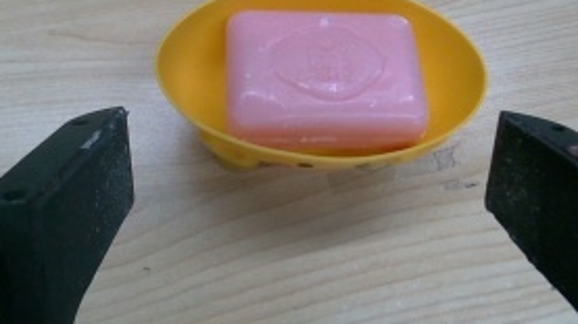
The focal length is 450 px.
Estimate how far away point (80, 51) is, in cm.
22.3
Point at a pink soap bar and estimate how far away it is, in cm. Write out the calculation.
Pixel: (324, 70)
Opposite edges: (228, 80), (422, 80)
Size in the image = 422 − 228 = 194 px
Physical size ≈ 7.4 cm
Distance = focal length × physical size ÷ size in the image = 450 × 7.4 ÷ 194 = 17.2 cm
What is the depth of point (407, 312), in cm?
19.4
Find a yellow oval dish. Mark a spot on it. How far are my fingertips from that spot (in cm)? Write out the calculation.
Where the fingertips would meet: pixel (303, 137), depth ≈ 11.4 cm
Yellow oval dish: pixel (193, 47), depth ≈ 18.0 cm
Forward = object depth − fingertip depth = 18.0 − 11.4 = 6.6 cm
Right of the fingertips ≈ -3.8 cm
Down from the fingertips ≈ -3.1 cm
Total distance = √(forward² + right² + down²) = √(6.6² + (-3.8)² + (-3.1)²) = 8.2 cm
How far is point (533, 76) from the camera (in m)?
0.248
